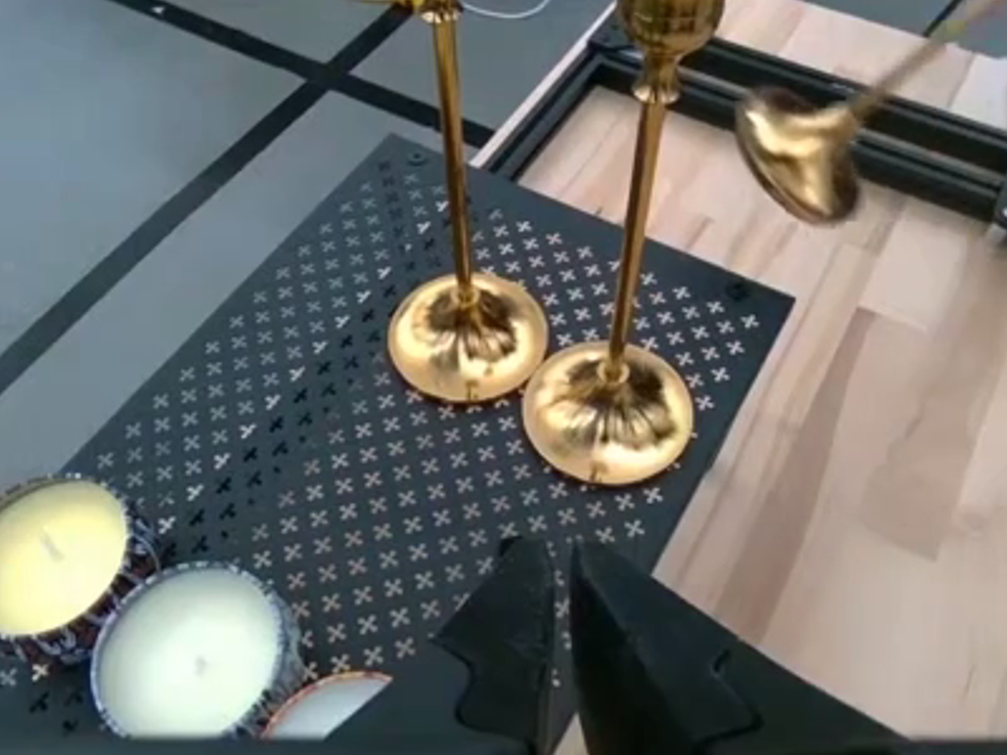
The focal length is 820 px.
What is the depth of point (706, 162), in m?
0.603
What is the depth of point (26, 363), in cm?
154.1
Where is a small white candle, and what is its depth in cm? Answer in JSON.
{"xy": [190, 648], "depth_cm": 24.9}
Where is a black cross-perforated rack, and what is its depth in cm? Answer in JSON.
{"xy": [328, 481], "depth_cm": 31.7}
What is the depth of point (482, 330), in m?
0.336
